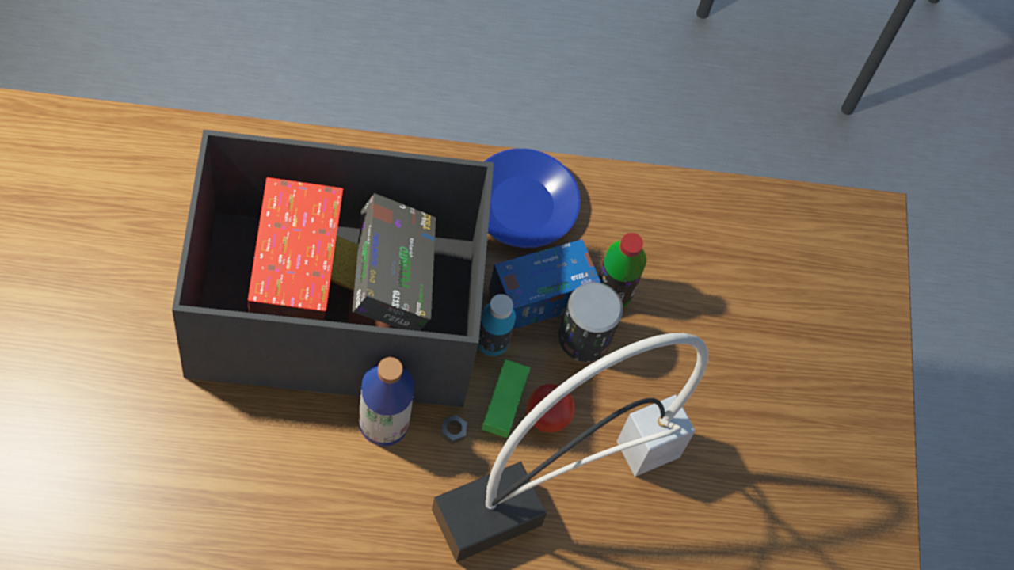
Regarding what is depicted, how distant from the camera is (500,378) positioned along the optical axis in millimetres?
2296

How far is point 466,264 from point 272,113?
3.980 feet

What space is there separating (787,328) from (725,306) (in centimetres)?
9.3

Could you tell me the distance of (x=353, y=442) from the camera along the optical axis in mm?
2261

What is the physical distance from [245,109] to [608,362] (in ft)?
5.496

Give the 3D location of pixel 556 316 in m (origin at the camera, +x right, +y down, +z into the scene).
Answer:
(0.070, 0.044, 2.371)

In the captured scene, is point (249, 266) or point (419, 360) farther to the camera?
point (249, 266)

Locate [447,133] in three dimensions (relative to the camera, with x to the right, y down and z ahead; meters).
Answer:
(-0.124, -0.315, 3.502)

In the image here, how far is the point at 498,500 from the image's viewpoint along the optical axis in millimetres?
2145

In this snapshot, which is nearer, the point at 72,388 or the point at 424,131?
the point at 72,388

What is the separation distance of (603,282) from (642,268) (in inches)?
2.72

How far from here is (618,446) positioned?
6.575 feet

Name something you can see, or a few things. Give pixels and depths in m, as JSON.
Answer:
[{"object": "box", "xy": [543, 281], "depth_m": 2.307}]

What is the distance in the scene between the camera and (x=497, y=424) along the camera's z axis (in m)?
2.267

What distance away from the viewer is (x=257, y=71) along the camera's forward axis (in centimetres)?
351.7

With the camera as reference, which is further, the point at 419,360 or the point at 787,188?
the point at 787,188

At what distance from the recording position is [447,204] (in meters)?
2.312

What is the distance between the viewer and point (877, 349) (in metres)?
2.405
